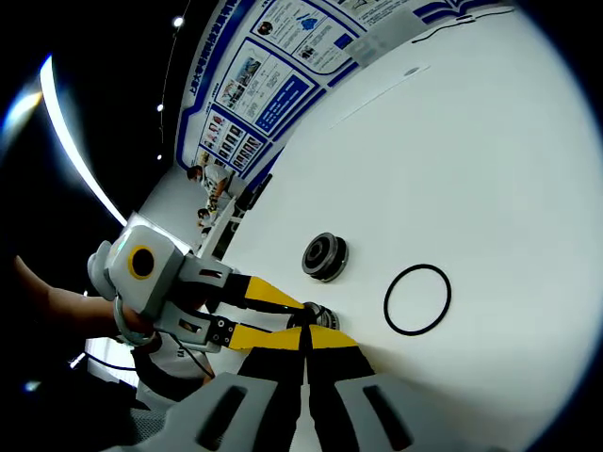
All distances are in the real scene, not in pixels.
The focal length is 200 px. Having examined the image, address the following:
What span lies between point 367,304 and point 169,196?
495.1cm

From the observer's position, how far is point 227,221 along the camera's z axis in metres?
2.04

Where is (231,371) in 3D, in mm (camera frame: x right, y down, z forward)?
(-100, 188, 208)

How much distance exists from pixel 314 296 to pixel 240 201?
2.32m

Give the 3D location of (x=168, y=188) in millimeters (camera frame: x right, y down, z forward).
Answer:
(-3220, -1025, 3808)

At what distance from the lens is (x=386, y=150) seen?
20.6cm

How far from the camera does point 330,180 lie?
0.933 feet

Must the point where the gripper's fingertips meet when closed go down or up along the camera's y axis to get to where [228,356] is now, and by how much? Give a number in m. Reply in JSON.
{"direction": "down", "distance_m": 0.123}

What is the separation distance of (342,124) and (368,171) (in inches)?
10.05

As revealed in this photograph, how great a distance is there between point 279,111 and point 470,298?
2.75m

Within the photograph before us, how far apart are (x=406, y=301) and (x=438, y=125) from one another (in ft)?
0.58

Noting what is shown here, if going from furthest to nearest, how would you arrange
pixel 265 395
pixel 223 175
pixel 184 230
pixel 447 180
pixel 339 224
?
pixel 184 230
pixel 223 175
pixel 339 224
pixel 447 180
pixel 265 395

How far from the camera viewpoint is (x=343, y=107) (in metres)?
0.49

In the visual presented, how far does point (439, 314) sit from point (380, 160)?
17.7cm

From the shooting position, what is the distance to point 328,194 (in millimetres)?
265

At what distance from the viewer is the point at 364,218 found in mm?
178

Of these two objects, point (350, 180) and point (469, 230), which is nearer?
point (469, 230)

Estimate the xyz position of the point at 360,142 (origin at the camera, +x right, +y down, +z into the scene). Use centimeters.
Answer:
(8.4, -13.7, 27.5)

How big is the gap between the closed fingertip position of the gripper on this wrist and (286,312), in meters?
0.03

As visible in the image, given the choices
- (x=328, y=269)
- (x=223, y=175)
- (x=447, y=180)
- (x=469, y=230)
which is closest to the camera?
(x=469, y=230)

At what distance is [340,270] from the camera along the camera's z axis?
0.16m

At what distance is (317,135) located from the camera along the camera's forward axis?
52.0 centimetres

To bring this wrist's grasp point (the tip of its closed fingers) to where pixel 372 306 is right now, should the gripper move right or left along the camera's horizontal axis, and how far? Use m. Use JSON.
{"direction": "right", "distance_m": 0.041}

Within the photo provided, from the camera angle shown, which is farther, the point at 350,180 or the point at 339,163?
the point at 339,163

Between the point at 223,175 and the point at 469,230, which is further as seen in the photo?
the point at 223,175

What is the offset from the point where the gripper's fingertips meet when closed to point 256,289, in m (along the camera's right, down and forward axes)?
(-0.042, -0.018, 0.021)

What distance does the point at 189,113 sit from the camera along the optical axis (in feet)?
8.27
